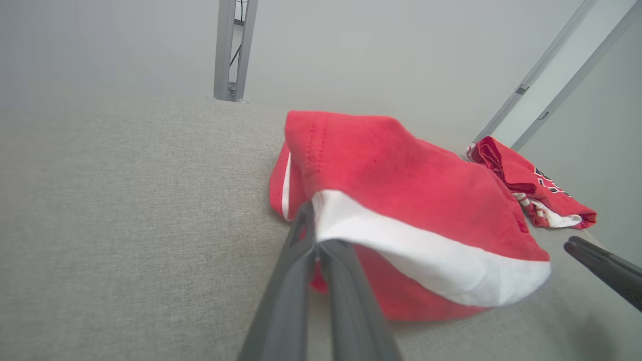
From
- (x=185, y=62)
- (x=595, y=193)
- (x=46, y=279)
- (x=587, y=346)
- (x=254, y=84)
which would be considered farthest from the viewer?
(x=595, y=193)

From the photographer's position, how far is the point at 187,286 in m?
0.138

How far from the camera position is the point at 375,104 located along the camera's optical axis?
0.759 m

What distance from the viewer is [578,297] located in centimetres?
25.5

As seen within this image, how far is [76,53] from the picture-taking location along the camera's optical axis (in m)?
0.433

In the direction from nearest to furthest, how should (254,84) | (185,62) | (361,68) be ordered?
(185,62), (254,84), (361,68)

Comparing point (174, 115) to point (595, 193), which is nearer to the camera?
point (174, 115)

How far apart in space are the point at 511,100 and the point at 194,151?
1189 mm

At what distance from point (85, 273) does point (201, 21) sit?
524 millimetres

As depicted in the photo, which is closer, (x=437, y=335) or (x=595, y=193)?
(x=437, y=335)

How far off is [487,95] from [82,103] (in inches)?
44.10

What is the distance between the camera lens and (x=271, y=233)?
18.0 cm

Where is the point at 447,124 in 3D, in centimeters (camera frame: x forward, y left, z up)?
(93.8, -48.9, 26.3)

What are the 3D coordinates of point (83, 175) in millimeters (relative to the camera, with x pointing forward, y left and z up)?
(166, 165, 12)

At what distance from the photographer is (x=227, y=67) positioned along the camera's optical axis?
0.552 metres

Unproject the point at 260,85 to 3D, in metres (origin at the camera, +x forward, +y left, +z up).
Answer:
(0.609, 0.150, 0.266)

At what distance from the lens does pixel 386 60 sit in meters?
0.671

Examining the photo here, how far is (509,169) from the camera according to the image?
0.376 metres

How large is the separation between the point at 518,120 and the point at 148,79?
1.254 m

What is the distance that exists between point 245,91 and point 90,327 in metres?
0.593

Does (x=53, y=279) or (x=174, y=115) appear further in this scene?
(x=174, y=115)

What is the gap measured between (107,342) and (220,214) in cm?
9.2

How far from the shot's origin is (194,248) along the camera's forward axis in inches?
6.08
